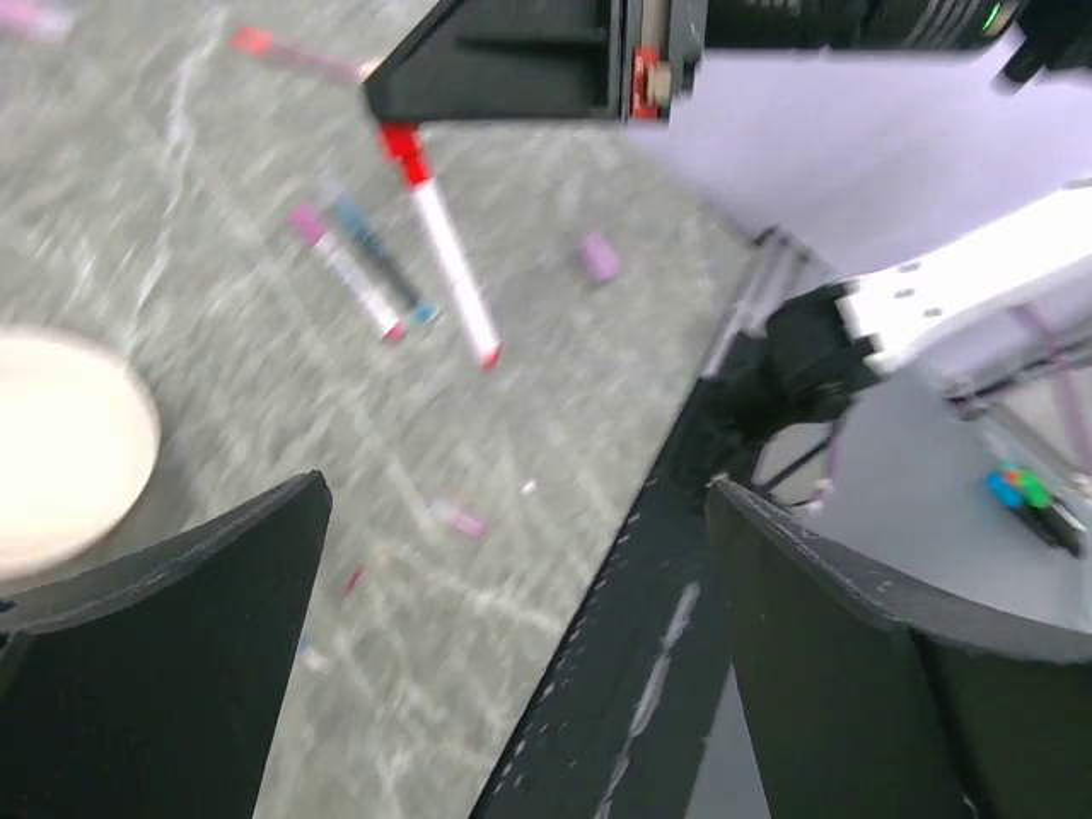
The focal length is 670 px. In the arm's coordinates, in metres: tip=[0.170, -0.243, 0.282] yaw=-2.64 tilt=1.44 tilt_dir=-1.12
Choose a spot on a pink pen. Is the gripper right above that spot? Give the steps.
Pink pen: pixel (304, 217)
Spot straight below the gripper: (319, 681)
Gap right in the picture ~ -0.071 m
Gap up in the picture ~ 0.313 m
Picture right, in the arm's axes = (cos(yaw), sin(yaw)) = (cos(-2.64), sin(-2.64)) = (-0.877, -0.481)
Picture up, in the arm's axes = (-sin(yaw), cos(yaw)) = (0.481, -0.877)
Move = gap right * picture right + gap up * picture up = -0.071 * (-0.877, -0.481) + 0.313 * (0.481, -0.877) = (0.213, -0.240) m
Target = tip + move = (0.170, -0.243) + (0.213, -0.240) = (0.383, -0.483) m
Length of the move = sqrt(0.213**2 + (-0.240)**2) = 0.321 m
Lined up (within 0.02 m)? 0.321 >= 0.02, so no
